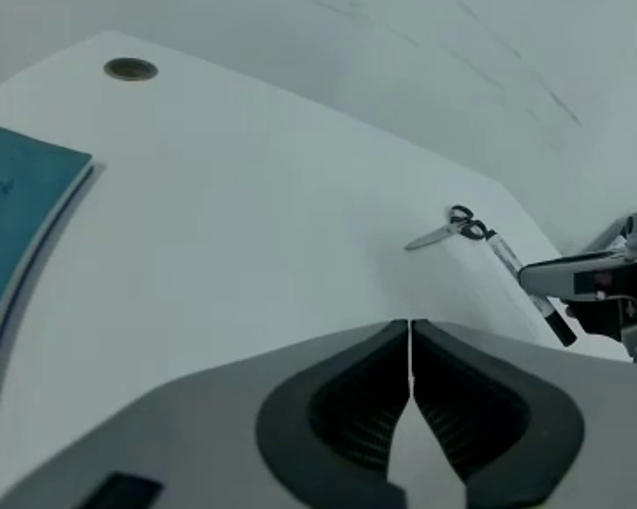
How far is point x=555, y=185 to point x=437, y=166 in centimetres? Return JSON.
Answer:
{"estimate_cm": 89.3}
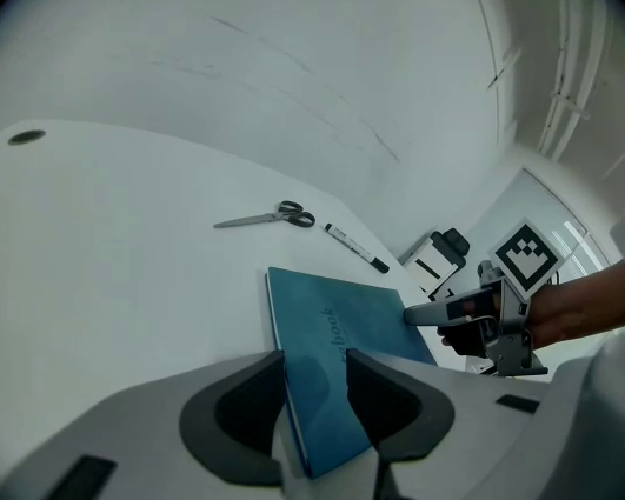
How far is point x=280, y=367 to point x=264, y=367 in centimetres? Return JSON.
Answer:
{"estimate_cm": 1.8}
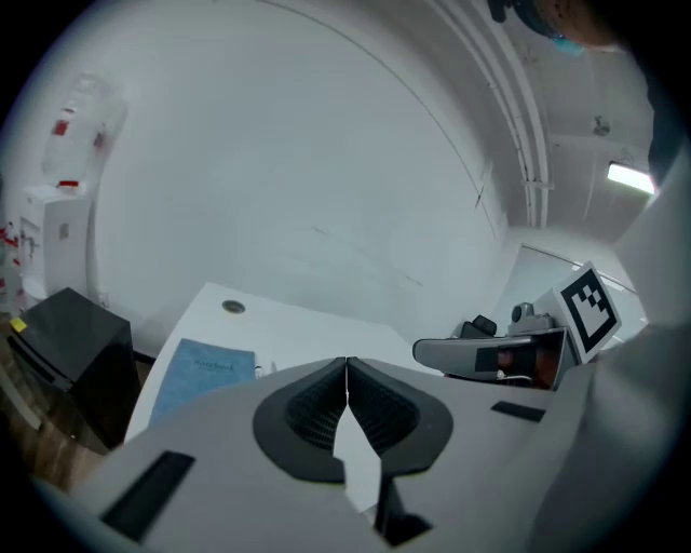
How far is point x=396, y=279 to point x=483, y=291 in centimetres? Return JSON.
Answer:
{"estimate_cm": 190.5}
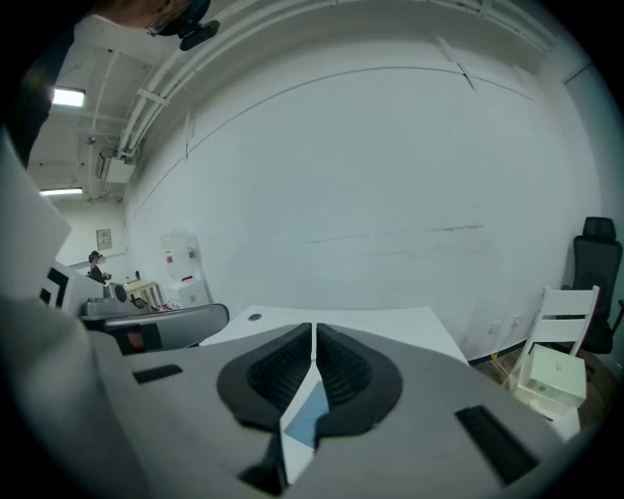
How far is point x=292, y=318 to point x=237, y=277 in centimetres? Return JSON.
Answer:
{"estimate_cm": 68.4}
